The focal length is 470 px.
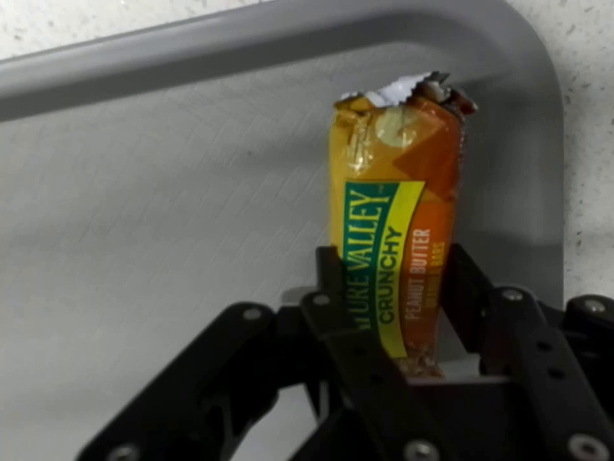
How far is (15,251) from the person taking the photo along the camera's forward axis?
201 mm

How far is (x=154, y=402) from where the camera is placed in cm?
8.9

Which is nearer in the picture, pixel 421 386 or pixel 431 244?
pixel 421 386

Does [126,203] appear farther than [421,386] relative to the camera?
Yes

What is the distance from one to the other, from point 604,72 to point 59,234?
227 mm

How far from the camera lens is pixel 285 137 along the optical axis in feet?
0.599

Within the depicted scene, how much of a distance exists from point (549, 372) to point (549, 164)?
0.106m

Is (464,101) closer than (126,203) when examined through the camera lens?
Yes

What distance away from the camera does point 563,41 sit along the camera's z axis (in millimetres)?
172

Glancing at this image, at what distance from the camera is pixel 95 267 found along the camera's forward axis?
0.668 feet

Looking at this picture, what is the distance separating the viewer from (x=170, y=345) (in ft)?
0.717

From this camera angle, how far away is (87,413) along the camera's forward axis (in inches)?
9.19

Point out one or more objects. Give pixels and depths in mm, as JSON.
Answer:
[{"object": "yellow bar", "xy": [400, 211], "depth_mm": 143}]

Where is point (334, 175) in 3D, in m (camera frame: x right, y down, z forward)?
(0.009, -0.017, 0.147)

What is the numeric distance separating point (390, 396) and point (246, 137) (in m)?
0.126

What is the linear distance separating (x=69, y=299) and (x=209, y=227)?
74 mm

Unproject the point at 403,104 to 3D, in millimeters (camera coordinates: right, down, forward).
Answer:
(28, -36, 133)

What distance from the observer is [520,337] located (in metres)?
0.101
